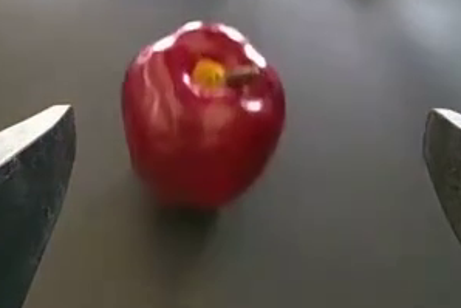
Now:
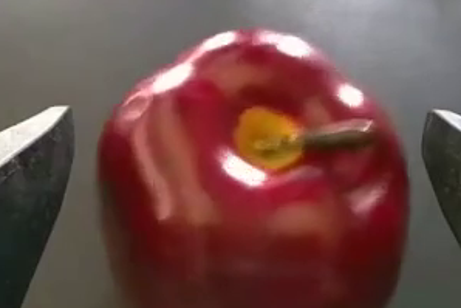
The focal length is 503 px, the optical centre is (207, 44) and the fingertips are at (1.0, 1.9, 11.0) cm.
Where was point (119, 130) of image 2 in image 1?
[135, 69]
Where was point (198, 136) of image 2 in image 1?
[176, 73]
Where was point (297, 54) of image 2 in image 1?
[236, 37]
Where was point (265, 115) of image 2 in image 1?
[209, 63]
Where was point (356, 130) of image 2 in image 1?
[252, 72]
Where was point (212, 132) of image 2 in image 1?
[183, 71]
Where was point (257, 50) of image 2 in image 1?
[214, 33]
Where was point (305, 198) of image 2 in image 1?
[225, 104]
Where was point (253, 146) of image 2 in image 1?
[202, 79]
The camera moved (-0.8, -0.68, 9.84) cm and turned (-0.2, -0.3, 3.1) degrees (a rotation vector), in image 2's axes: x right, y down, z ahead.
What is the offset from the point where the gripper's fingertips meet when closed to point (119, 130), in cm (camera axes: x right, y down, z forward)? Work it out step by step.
Same point in image 1: (135, 69)
Lens distortion: small
Without the rotation = (135, 69) rotated by (0.2, 0.3, -3.1) degrees = (139, 71)
Disparity in y = 71 - 130 = -59 px
Pixels from centre = 71 - 44 = 27 px
Depth = (focal length * move down - pixels from centre * move ahead) / disparity = (503 * (-0.68) - 27 * 9.84) / (-59) = (-342.04 - 265.68) / (-59) = -607.72 / (-59) = 10.3 cm
Right of the camera = (x - centre x) * depth / focal length = (119 - 207) * 10.3 / 503 = -1.8 cm
Down from the camera = (y - centre y) * depth / focal length = (130 - 44) * 10.3 / 503 = 1.8 cm
From the fingertips = (right, down, depth) - fingertips = (-1.8, 1.8, 10.3) - (1.0, 1.9, 11.0) = (-2.8, -0.1, -0.7) cm
Would the fingertips close on that exact spot? maybe
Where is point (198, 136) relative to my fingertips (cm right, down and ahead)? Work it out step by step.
Same point in image 1: (176, 73)
Lens distortion: small
Without the rotation = (176, 73) rotated by (0.2, 0.3, -3.1) degrees = (180, 73)
Disparity in y = 73 - 136 = -63 px
Pixels from centre = 73 - 44 = 29 px
Depth = (focal length * move down - pixels from centre * move ahead) / disparity = (503 * (-0.68) - 29 * 9.84) / (-63) = (-342.04 - 285.36) / (-63) = -627.4 / (-63) = 10.0 cm
Right of the camera = (x - centre x) * depth / focal length = (198 - 207) * 10.0 / 503 = -0.2 cm
Down from the camera = (y - centre y) * depth / focal length = (136 - 44) * 10.0 / 503 = 1.8 cm
From the fingertips = (right, down, depth) - fingertips = (-0.2, 1.8, 10.0) - (1.0, 1.9, 11.0) = (-1.2, -0.1, -1.0) cm
Would the fingertips close on that exact spot? yes
